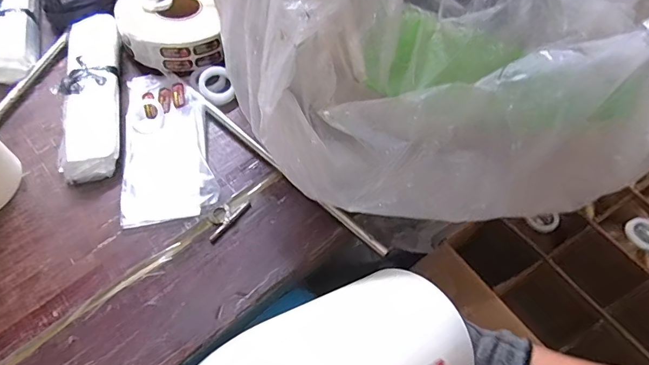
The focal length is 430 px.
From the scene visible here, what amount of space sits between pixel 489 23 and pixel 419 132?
0.423 feet

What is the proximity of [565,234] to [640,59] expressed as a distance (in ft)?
1.503

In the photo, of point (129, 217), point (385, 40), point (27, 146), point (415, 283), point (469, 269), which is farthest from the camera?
point (469, 269)

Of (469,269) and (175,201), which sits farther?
(469,269)

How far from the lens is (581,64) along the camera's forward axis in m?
0.394

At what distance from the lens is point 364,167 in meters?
0.404

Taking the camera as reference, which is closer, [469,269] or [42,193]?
[42,193]

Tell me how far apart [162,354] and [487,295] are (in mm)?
528

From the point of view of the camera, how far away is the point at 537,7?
1.462ft

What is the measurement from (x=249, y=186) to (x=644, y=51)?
0.438 m

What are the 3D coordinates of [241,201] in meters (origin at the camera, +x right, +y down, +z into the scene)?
(-0.113, 0.027, 0.569)

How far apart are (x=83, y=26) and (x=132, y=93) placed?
0.539 feet

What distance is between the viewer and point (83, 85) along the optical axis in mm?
616

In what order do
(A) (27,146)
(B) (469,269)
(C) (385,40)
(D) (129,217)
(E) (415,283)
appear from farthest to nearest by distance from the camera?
(B) (469,269), (A) (27,146), (D) (129,217), (C) (385,40), (E) (415,283)

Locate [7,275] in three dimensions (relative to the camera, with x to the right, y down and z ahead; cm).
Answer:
(-38.6, 11.3, 48.5)

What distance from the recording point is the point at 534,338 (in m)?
0.708

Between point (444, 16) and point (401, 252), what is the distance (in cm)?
39.2

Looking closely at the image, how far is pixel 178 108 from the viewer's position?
2.126ft

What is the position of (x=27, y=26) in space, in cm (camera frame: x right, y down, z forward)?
(-51.5, -27.1, 70.7)

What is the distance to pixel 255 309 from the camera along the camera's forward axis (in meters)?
0.492

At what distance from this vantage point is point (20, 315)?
1.511 feet

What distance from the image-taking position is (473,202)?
41.3 centimetres

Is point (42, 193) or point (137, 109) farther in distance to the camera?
point (137, 109)
